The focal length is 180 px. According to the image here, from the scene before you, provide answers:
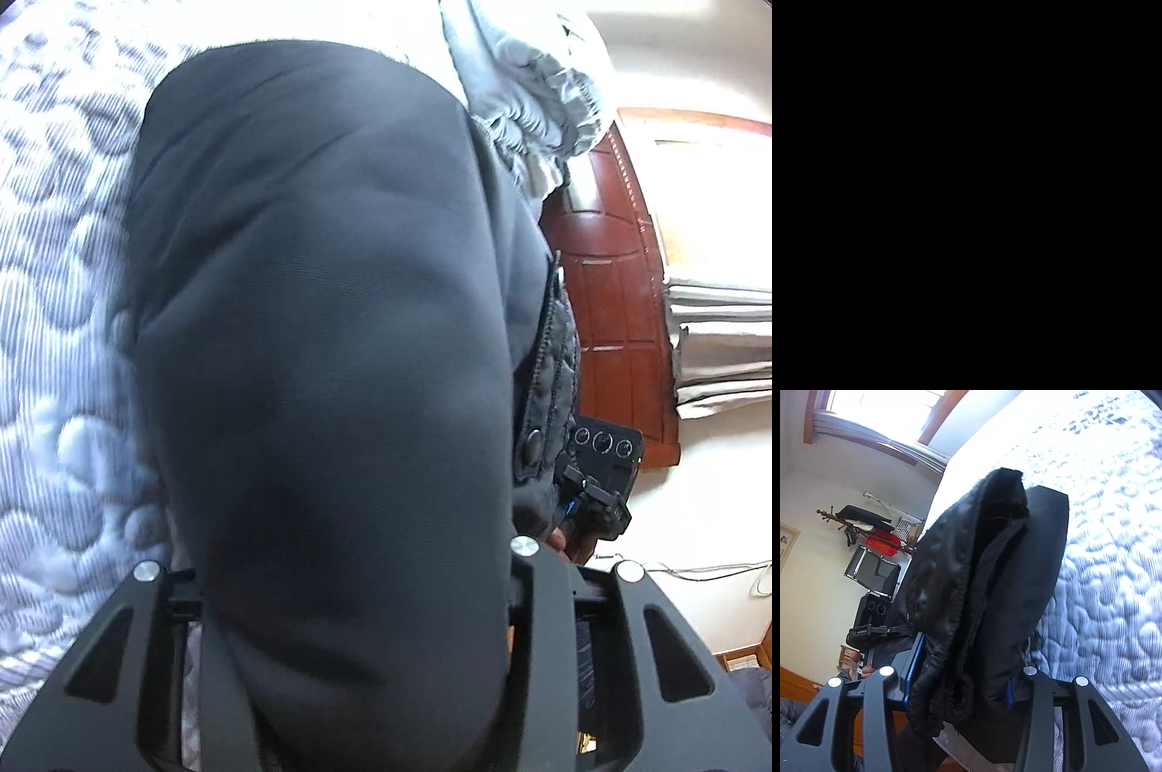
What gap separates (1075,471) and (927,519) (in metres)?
0.99

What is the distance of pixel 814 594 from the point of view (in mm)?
1663

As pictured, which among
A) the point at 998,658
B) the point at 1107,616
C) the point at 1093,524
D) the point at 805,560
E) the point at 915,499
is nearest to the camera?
the point at 998,658

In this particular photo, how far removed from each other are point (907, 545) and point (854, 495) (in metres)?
1.23

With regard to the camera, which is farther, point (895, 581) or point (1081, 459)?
point (895, 581)

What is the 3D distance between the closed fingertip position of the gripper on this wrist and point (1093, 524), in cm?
16.6

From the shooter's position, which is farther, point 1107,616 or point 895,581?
point 895,581

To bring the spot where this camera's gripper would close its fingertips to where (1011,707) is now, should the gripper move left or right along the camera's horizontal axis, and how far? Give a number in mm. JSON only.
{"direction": "right", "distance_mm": 27}

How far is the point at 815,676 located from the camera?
1438mm

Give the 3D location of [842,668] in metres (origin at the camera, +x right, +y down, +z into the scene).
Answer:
(-1.661, 1.119, 1.696)

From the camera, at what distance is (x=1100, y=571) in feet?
0.42

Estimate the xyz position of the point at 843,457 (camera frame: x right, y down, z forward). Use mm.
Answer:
(-1713, -1765, 1581)

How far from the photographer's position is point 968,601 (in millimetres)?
83

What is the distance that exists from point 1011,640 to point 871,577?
1976 mm

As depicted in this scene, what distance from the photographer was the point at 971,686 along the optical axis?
8.2 centimetres

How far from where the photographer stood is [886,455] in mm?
1746

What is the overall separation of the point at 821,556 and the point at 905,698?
102.93 inches

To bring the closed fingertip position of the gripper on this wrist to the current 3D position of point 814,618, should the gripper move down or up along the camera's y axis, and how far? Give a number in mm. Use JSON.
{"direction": "down", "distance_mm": 410}

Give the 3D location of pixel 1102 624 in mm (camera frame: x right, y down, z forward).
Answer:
(104, 33, 111)

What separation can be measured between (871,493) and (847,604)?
170.7cm

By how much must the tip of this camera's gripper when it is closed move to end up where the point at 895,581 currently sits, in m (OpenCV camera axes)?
(-0.834, -0.047, 1.772)

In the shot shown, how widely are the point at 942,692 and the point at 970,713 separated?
0.82 inches

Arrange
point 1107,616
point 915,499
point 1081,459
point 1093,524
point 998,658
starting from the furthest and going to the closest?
point 915,499 → point 1081,459 → point 1093,524 → point 1107,616 → point 998,658

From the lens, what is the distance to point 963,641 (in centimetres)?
8.3

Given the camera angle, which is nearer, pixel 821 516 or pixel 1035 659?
pixel 1035 659

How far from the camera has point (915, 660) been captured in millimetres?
83

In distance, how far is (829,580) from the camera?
1818mm
